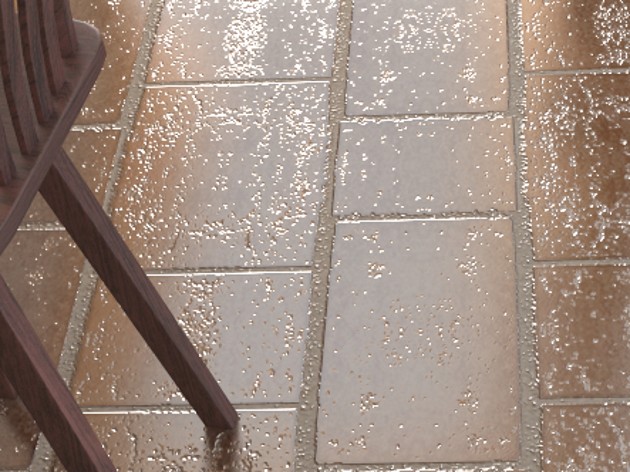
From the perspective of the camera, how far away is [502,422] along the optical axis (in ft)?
6.92

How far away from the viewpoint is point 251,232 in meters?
2.46

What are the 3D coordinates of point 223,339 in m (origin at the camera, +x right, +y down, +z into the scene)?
(-0.16, 0.18, 2.30)

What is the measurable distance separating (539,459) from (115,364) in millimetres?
772

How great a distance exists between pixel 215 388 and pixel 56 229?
1.98 ft

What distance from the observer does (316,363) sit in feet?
7.35

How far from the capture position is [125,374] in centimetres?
228

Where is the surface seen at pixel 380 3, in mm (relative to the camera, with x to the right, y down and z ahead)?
(149, -528, 2852)

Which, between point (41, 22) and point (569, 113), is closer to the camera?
point (41, 22)

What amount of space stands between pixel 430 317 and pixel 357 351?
0.48 feet

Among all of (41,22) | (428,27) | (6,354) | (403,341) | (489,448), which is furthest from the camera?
(428,27)

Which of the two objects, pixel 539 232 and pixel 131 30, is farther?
pixel 131 30

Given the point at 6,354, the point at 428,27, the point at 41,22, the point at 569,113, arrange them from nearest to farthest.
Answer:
the point at 41,22, the point at 6,354, the point at 569,113, the point at 428,27

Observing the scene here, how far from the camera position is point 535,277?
230cm

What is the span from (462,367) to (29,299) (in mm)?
828

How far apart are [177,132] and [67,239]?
332 millimetres

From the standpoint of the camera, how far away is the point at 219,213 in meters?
2.50

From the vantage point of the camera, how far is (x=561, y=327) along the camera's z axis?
2217 mm

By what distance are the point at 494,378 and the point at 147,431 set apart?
0.60 m

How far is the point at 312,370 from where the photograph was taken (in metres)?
2.23

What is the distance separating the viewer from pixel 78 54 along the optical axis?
1530 millimetres

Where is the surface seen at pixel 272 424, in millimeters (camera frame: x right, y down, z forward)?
(-71, 320, 2170)

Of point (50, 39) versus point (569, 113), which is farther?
point (569, 113)
